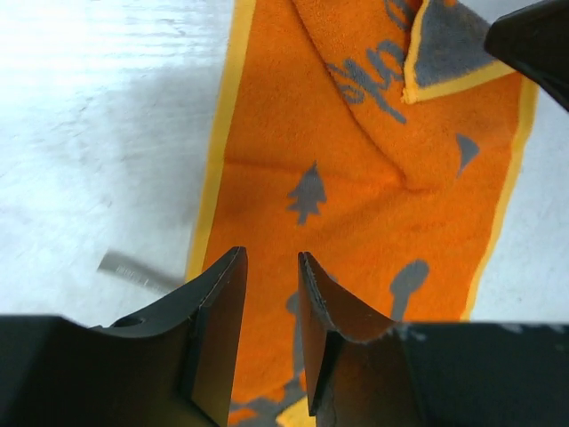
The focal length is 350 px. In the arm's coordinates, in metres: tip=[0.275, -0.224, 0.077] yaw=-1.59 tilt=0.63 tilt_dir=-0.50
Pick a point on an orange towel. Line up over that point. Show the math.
Orange towel: pixel (352, 175)
Where the gripper would land: (242, 214)
Offset right in the image ≈ 0.070 m
Offset up in the image ≈ 0.018 m
Image right, in the arm's axes = (cos(yaw), sin(yaw)) = (cos(-1.59), sin(-1.59)) = (-0.019, -1.000)
Image up, in the arm's axes = (-sin(yaw), cos(yaw)) = (1.000, -0.019)
Move = offset right × image right + offset up × image up = 0.070 × (-0.019, -1.000) + 0.018 × (1.000, -0.019) = (0.017, -0.070) m
New position = tip + move = (0.275, -0.224) + (0.017, -0.070) = (0.292, -0.294) m
Distance to move = √(0.017² + (-0.070)²) = 0.072 m
Lined up already (within 0.02 m)? 0.072 ≥ 0.02, so no
